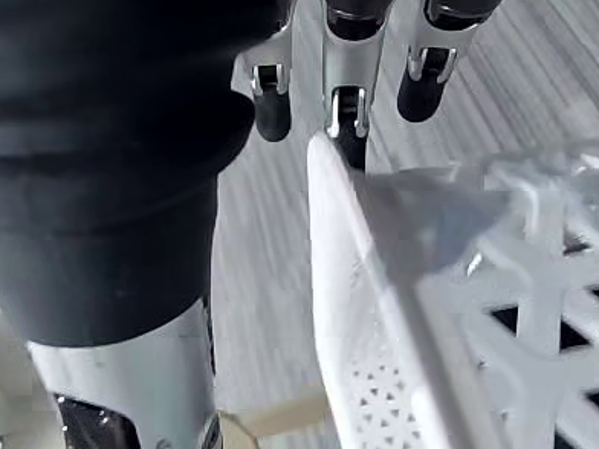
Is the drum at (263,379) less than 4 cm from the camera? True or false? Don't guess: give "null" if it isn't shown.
null
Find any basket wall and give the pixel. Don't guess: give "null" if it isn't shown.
(547,307)
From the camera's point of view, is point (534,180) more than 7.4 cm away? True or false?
True
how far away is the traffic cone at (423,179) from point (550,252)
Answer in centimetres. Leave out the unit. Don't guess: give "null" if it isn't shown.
null
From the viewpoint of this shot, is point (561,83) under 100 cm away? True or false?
True
